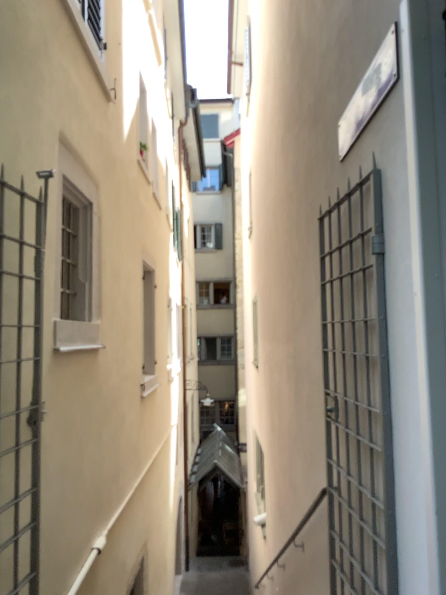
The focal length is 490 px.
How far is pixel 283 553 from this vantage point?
4.40 meters

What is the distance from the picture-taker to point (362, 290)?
7.13ft

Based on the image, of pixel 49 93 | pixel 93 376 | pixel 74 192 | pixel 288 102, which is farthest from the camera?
pixel 288 102

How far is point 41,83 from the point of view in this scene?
2.66 meters

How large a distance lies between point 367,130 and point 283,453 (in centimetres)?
334

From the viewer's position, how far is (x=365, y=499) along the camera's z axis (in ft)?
7.06

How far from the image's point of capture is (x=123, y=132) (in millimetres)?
4883

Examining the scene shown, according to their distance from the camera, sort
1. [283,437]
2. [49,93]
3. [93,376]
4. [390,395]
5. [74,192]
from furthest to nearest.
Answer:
[283,437], [93,376], [74,192], [49,93], [390,395]

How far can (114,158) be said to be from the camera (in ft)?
14.9

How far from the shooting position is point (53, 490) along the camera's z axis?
2814mm

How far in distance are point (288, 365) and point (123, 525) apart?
218 centimetres

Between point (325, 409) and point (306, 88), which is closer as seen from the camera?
point (325, 409)

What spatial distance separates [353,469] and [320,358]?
1.15 metres

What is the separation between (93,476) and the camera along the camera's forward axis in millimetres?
3670

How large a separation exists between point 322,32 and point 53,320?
2.36 m

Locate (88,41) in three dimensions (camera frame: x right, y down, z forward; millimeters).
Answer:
(-991, -1854, 3584)

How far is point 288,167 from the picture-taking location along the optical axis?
4.29m

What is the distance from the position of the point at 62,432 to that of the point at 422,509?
2.23 m

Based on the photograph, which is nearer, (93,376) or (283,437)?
(93,376)

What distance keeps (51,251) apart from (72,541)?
1.88 meters

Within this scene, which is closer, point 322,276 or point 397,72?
point 397,72

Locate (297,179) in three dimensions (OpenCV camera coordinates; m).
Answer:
(0.59, -0.94, 3.94)

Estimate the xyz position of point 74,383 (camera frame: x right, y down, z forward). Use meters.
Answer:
(-1.01, 0.59, 3.31)
